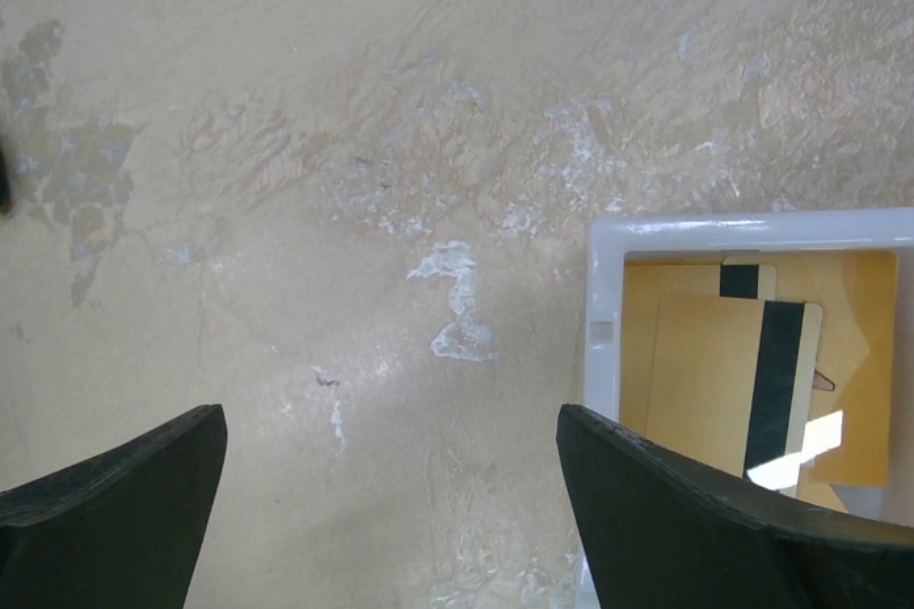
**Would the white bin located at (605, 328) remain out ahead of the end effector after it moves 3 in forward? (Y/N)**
N

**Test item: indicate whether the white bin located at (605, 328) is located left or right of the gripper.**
right

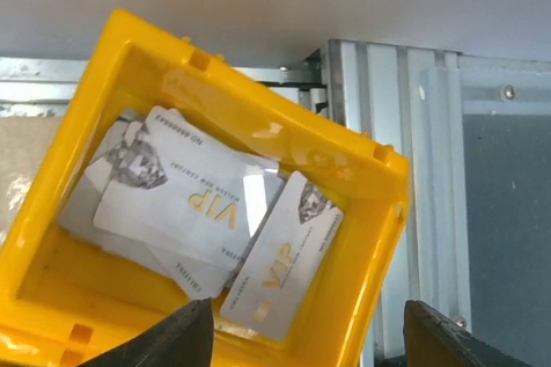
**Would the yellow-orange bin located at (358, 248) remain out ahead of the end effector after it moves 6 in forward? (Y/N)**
N

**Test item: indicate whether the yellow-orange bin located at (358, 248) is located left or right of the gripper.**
right

